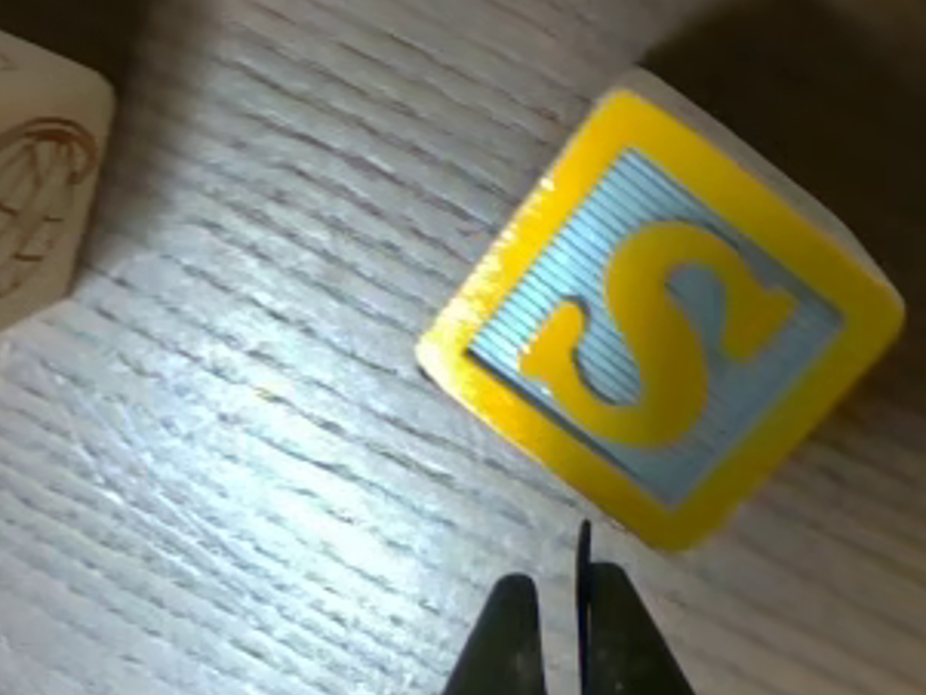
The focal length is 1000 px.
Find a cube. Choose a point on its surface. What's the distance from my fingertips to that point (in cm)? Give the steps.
Where the fingertips would meet: pixel (529, 657), depth ≈ 9.5 cm
Cube: pixel (675, 312), depth ≈ 8.2 cm
Forward = object depth - fingertip depth = 8.2 - 9.5 = -1.3 cm
Right of the fingertips ≈ 1.2 cm
Down from the fingertips ≈ -3.3 cm
Straight-line distance = √(forward² + right² + down²) = √((-1.3)² + 1.2² + (-3.3)²) = 3.7 cm
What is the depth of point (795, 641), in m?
0.120
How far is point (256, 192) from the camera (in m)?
0.114
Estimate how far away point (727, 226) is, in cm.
8.0
